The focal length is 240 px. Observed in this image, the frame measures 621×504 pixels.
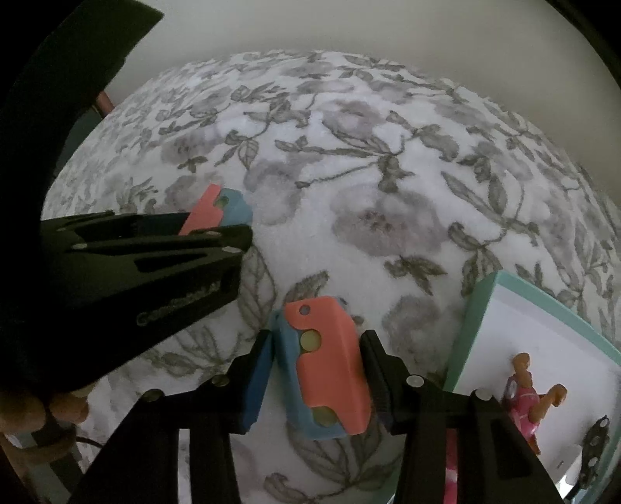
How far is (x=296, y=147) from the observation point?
0.177 meters

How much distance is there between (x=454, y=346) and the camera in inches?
4.59

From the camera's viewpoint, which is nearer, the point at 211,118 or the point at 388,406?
the point at 388,406

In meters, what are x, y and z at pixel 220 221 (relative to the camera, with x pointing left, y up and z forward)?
(0.059, 0.032, 0.139)

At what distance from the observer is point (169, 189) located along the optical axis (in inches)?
7.23

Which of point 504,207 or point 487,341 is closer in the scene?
point 487,341

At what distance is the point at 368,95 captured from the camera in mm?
201

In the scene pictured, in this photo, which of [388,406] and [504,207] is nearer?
[388,406]

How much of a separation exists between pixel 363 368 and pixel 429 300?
0.058 meters

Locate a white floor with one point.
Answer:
(517, 329)

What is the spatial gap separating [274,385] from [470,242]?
0.152m

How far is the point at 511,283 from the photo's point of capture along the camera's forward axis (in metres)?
0.100

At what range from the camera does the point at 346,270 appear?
13.9cm

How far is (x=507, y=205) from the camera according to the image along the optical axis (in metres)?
0.137

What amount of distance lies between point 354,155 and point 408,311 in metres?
0.121

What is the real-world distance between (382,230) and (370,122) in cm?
11.5

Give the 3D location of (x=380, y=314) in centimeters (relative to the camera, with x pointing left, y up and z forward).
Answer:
(-3.6, -2.3, 12.9)

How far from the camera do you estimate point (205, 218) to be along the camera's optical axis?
5.44 inches
